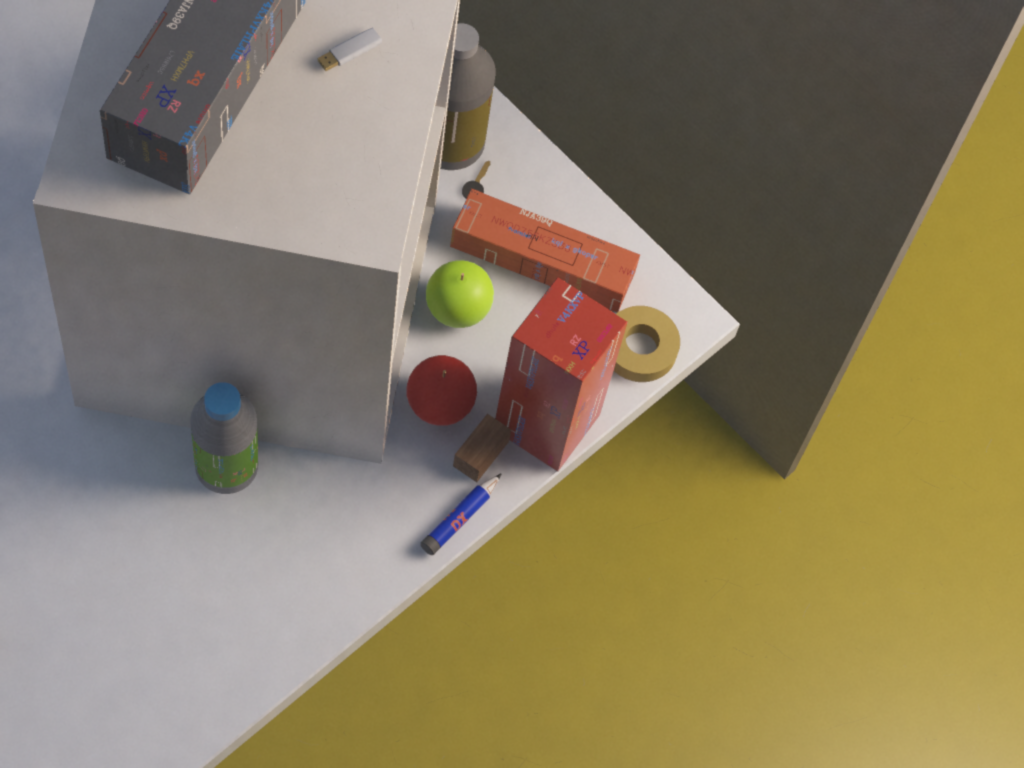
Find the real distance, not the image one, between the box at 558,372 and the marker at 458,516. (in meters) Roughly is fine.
About 0.2 metres apart.
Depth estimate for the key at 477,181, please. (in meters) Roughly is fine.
Its depth is about 2.2 metres.
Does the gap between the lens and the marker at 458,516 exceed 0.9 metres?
Yep.
